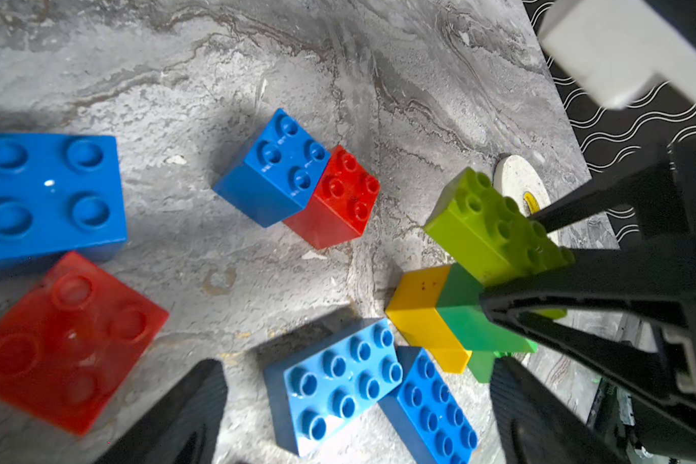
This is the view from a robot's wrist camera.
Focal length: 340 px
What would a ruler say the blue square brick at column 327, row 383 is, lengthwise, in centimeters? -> about 6.3 cm
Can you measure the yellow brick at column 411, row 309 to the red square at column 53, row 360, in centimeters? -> about 15.3 cm
